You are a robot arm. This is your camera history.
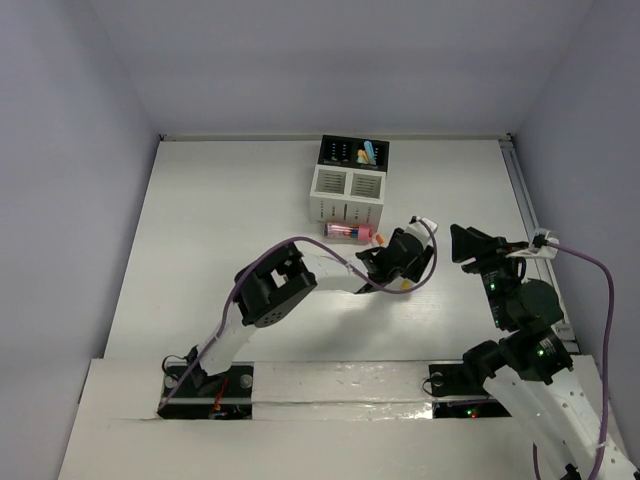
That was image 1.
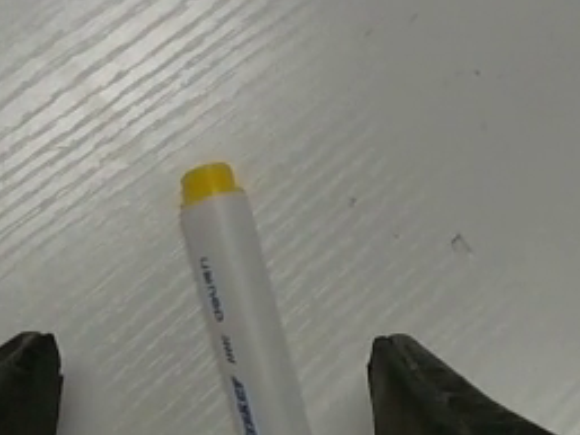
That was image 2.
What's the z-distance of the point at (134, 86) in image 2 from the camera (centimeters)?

17.3

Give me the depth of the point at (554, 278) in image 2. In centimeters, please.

18.0

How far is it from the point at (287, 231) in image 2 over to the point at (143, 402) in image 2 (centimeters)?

4.3

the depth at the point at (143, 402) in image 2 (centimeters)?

16.3

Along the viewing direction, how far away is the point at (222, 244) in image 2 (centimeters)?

16.4

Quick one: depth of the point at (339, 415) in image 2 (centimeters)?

16.9

